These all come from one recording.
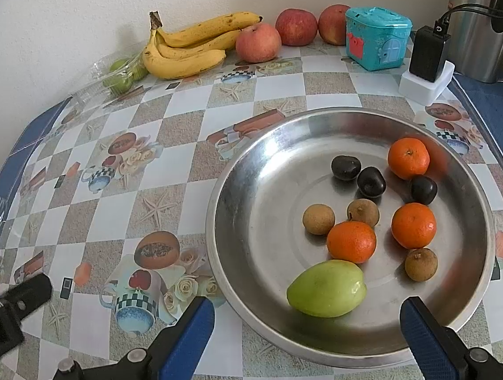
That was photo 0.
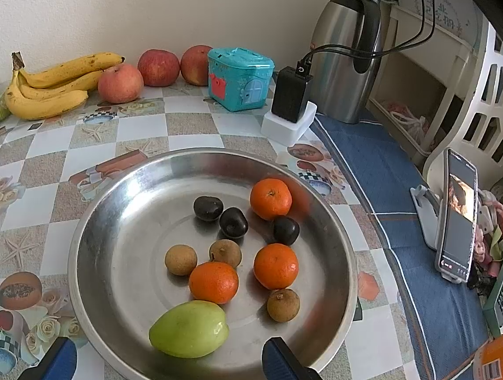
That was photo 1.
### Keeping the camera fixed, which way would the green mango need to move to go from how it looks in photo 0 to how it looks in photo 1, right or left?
left

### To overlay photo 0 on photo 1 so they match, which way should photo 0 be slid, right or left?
left

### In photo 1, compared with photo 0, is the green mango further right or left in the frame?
left

